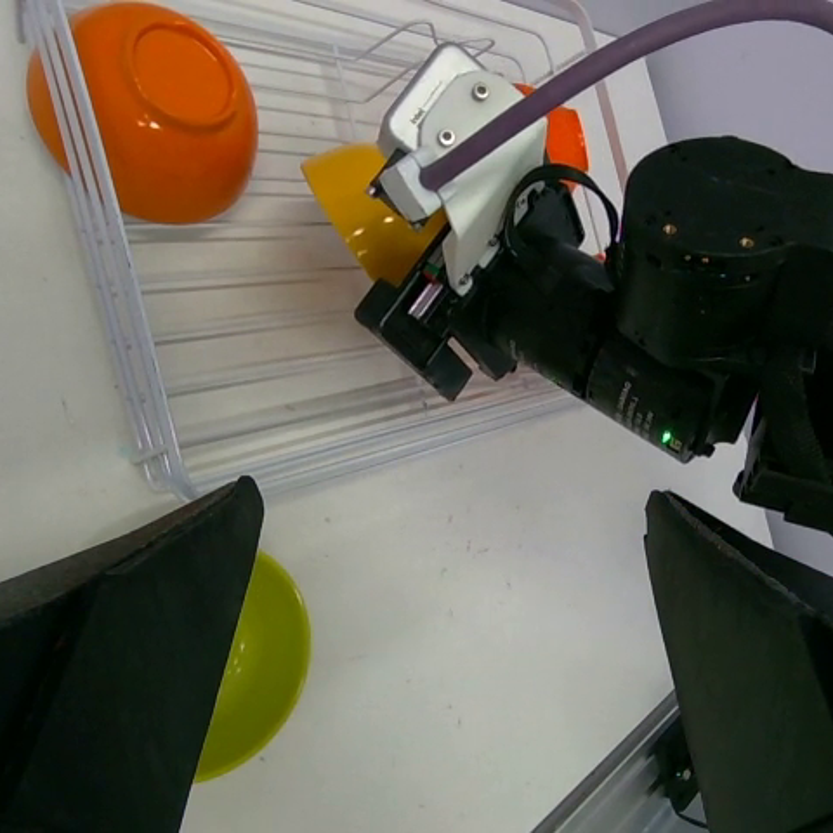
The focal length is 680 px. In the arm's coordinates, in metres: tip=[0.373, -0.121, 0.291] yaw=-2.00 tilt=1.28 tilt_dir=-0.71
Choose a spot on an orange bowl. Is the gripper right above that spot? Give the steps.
Orange bowl: pixel (170, 94)
Going straight down, the gripper lands at: (108, 564)
Offset right in the picture ≈ -0.029 m (as if seen from straight overhead; perspective puts the point's pixel right of the landing spot)
Offset up in the picture ≈ 0.219 m
Picture right, in the arm's axes = (cos(yaw), sin(yaw)) = (cos(-2.00), sin(-2.00)) = (-0.416, -0.909)
Picture up, in the arm's axes = (-sin(yaw), cos(yaw)) = (0.909, -0.416)
Move = offset right × picture right + offset up × picture up = -0.029 × (-0.416, -0.909) + 0.219 × (0.909, -0.416) = (0.211, -0.065) m
Goal = tip + move = (0.373, -0.121) + (0.211, -0.065) = (0.584, -0.186) m
Distance to move = √(0.211² + (-0.065)²) = 0.221 m
Lined up (within 0.02 m)? 0.221 ≥ 0.02, so no
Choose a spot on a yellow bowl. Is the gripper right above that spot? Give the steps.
Yellow bowl: pixel (379, 235)
Going straight down, the gripper lands at: (108, 564)
Offset right in the picture ≈ 0.074 m
Offset up in the picture ≈ 0.168 m
Picture right, in the arm's axes = (cos(yaw), sin(yaw)) = (cos(-2.00), sin(-2.00)) = (-0.416, -0.909)
Picture up, in the arm's axes = (-sin(yaw), cos(yaw)) = (0.909, -0.416)
Move = offset right × picture right + offset up × picture up = 0.074 × (-0.416, -0.909) + 0.168 × (0.909, -0.416) = (0.122, -0.137) m
Goal = tip + move = (0.373, -0.121) + (0.122, -0.137) = (0.495, -0.258) m
Distance to move = √(0.122² + (-0.137)²) = 0.183 m
Lined up (within 0.02 m)? 0.183 ≥ 0.02, so no
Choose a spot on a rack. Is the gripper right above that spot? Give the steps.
Rack: pixel (250, 373)
Going straight down, the gripper lands at: (108, 564)
Offset right in the picture ≈ 0.061 m
Offset up in the picture ≈ 0.118 m
Picture right, in the arm's axes = (cos(yaw), sin(yaw)) = (cos(-2.00), sin(-2.00)) = (-0.416, -0.909)
Picture up, in the arm's axes = (-sin(yaw), cos(yaw)) = (0.909, -0.416)
Move = offset right × picture right + offset up × picture up = 0.061 × (-0.416, -0.909) + 0.118 × (0.909, -0.416) = (0.082, -0.105) m
Goal = tip + move = (0.373, -0.121) + (0.082, -0.105) = (0.455, -0.226) m
Distance to move = √(0.082² + (-0.105)²) = 0.133 m
Lined up (within 0.02 m)? 0.133 ≥ 0.02, so no
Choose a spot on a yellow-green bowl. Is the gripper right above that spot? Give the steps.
Yellow-green bowl: pixel (269, 651)
Going straight down, the gripper lands at: (108, 564)
Offset right in the picture ≈ 0.081 m
Offset up in the picture ≈ -0.043 m
Picture right, in the arm's axes = (cos(yaw), sin(yaw)) = (cos(-2.00), sin(-2.00)) = (-0.416, -0.909)
Picture up, in the arm's axes = (-sin(yaw), cos(yaw)) = (0.909, -0.416)
Move = offset right × picture right + offset up × picture up = 0.081 × (-0.416, -0.909) + (-0.043) × (0.909, -0.416) = (-0.073, -0.056) m
Goal = tip + move = (0.373, -0.121) + (-0.073, -0.056) = (0.300, -0.177) m
Distance to move = √((-0.073)² + (-0.056)²) = 0.092 m
Lined up (within 0.02 m)? 0.092 ≥ 0.02, so no
